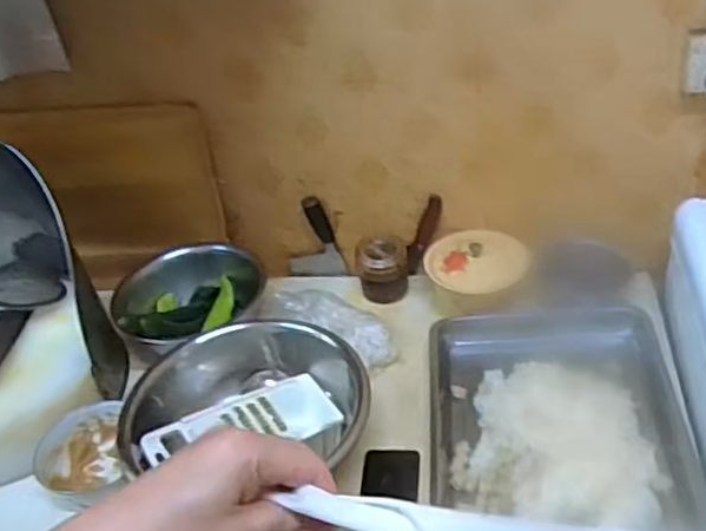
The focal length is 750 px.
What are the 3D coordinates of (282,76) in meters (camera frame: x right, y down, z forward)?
(-0.108, -0.296, 1.199)

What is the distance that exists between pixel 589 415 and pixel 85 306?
2.464 feet

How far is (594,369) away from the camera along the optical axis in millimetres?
1086

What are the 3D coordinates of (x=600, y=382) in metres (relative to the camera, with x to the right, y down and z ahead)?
(0.363, 0.172, 1.061)

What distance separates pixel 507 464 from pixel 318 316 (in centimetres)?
38.5

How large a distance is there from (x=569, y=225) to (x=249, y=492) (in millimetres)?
952

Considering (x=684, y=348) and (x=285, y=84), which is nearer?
(x=684, y=348)

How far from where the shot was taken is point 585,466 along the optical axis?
93.1 centimetres

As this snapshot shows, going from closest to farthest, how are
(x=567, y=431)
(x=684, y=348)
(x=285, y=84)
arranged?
(x=567, y=431) → (x=684, y=348) → (x=285, y=84)

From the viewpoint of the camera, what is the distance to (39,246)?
1354mm

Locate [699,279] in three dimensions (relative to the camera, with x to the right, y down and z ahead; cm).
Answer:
(48.4, 2.0, 101.1)

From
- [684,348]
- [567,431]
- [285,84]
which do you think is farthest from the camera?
[285,84]

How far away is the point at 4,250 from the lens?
1297 mm

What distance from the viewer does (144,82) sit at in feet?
4.020

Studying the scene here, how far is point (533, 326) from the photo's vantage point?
3.917ft

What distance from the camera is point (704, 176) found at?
1.173 metres

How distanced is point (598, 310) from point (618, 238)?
0.128m

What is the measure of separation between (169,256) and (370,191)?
36.3 cm

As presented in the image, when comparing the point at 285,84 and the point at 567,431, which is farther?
the point at 285,84

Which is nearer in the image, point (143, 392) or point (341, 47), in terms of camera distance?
point (143, 392)

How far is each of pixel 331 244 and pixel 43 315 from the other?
50.0 centimetres

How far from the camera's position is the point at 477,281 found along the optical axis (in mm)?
1230

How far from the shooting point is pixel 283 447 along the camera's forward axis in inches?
15.64
